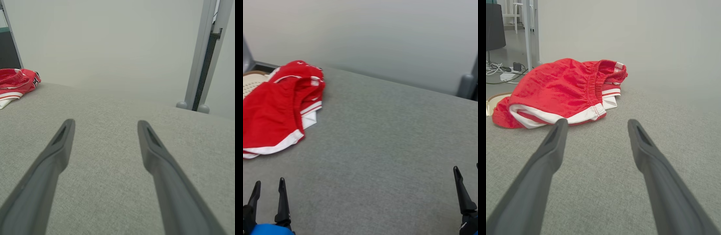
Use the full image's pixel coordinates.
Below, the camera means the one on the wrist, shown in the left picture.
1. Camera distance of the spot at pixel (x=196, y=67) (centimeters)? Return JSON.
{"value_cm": 56.4}
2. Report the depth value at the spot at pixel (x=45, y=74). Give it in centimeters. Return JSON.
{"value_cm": 94.7}
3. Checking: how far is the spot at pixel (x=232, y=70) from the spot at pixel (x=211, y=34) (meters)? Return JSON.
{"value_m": 0.133}
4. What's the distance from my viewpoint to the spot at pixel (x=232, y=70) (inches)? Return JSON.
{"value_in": 20.4}
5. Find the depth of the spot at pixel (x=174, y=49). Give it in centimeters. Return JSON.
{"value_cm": 56.4}
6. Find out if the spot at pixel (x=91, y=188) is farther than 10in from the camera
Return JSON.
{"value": false}
